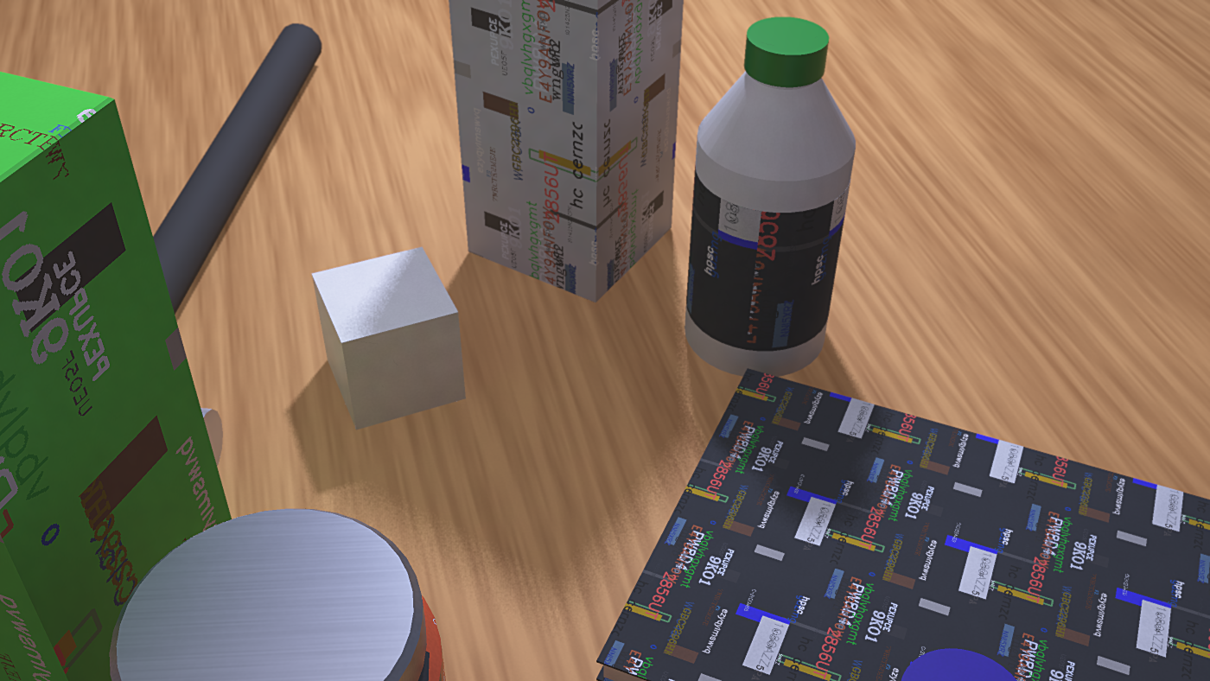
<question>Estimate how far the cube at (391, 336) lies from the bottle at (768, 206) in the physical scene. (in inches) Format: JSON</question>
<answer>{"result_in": 6.0}</answer>
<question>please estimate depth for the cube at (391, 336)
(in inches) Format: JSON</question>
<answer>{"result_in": 18.9}</answer>
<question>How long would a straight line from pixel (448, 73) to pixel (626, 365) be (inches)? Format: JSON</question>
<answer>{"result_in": 10.6}</answer>
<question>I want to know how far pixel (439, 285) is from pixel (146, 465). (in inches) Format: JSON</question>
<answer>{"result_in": 6.7}</answer>
